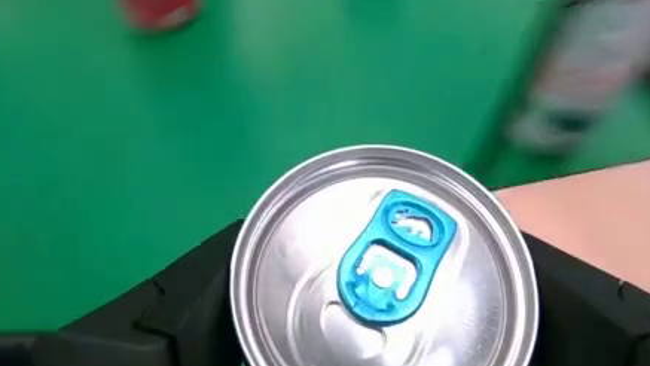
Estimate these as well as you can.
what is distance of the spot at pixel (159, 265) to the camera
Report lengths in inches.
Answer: approximately 11 in
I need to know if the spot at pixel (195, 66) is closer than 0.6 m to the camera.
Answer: yes
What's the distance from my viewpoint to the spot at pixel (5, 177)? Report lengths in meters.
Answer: approximately 0.32 m
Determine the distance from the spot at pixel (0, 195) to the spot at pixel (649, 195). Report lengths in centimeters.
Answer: approximately 40 cm
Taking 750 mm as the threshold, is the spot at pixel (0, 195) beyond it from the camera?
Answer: no
